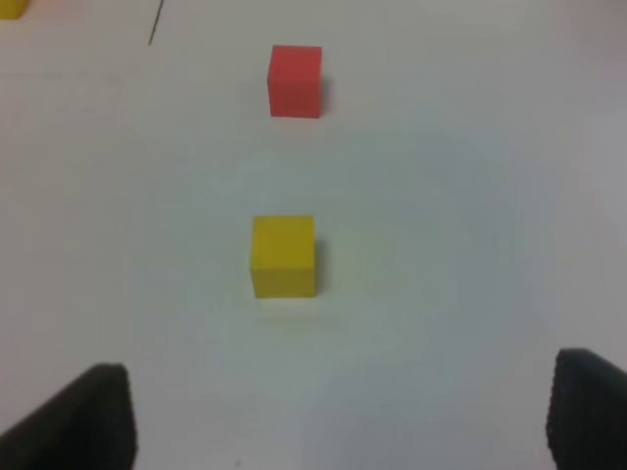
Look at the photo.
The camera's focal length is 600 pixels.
need distance the yellow cube near x=283, y=256 to the red cube near x=295, y=80
16.2 centimeters
Before I pick it up, is the red cube near x=295, y=80 wider than 7.9 centimeters? (yes/no)
no
Which is the more distant of the yellow cube near x=283, y=256 and the red cube near x=295, y=80?
the red cube
